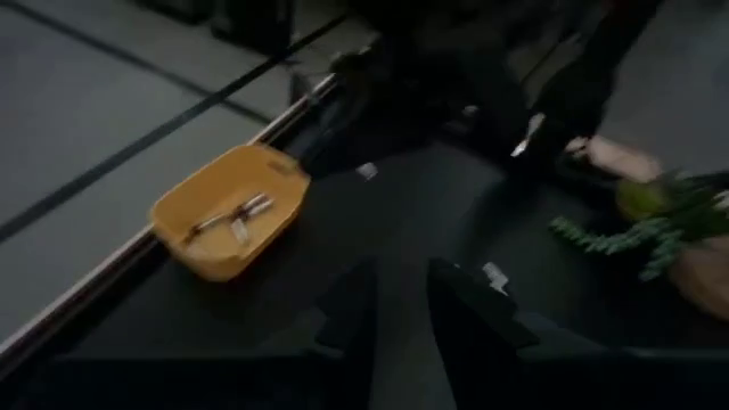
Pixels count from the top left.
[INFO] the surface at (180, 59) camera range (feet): 7.0
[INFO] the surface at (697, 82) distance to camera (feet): 9.6
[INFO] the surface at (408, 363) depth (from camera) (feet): 1.2
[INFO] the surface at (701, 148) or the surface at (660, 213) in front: surface at (660, 213)
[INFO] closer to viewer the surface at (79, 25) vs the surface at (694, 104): surface at (79, 25)
